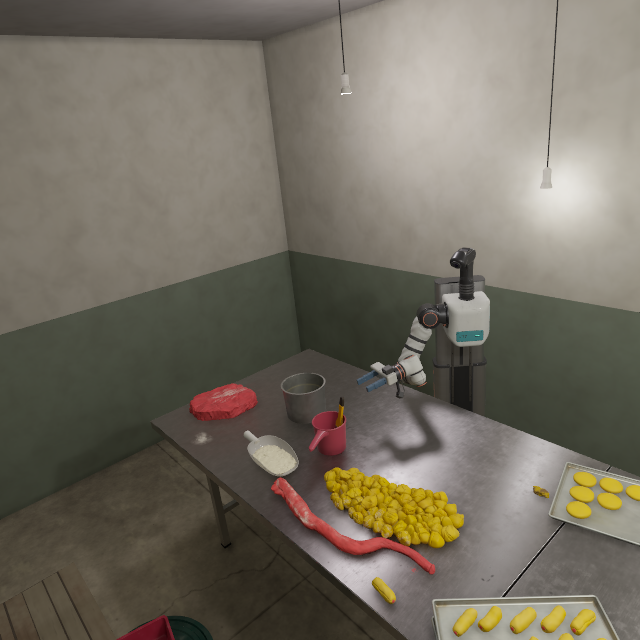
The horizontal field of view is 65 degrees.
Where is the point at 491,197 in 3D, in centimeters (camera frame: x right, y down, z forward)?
(88.5, -63.2, 258.7)

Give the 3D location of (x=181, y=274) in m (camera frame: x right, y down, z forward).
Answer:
(-0.960, -0.316, 3.479)

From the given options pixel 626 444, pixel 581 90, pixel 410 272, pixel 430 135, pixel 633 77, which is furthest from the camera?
pixel 410 272

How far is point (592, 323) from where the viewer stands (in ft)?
7.869

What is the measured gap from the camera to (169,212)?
3328 millimetres

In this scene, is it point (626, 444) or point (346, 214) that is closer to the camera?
point (626, 444)

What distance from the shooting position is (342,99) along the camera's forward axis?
123.20 inches

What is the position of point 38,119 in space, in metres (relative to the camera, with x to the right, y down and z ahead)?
(-1.531, -1.091, 2.729)

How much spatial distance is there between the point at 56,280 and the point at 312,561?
2330 mm

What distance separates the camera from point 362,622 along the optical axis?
2171 mm

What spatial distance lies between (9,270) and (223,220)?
138.9cm

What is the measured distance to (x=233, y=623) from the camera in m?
2.229

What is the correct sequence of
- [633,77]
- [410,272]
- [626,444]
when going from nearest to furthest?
[633,77] → [626,444] → [410,272]

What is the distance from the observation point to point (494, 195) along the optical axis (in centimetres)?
257.1

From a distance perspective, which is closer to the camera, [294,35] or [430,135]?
[430,135]

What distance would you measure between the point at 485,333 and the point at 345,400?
2.245 ft

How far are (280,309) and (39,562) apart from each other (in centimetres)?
231.9

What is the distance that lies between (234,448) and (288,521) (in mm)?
491

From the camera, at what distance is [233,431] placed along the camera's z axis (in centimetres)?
213.9

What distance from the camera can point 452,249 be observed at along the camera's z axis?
286.7 centimetres

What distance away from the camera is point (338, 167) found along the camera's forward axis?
3.340 metres

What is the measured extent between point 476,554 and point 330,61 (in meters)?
2.847

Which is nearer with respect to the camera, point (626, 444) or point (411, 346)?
point (411, 346)
